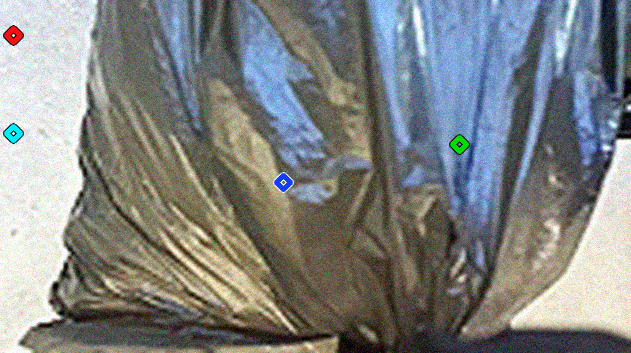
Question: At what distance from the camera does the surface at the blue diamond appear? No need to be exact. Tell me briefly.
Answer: 5 inches or so.

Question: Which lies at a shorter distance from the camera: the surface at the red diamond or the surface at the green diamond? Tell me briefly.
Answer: That's the surface at the green diamond.

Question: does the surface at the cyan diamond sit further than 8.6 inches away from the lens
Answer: Yes.

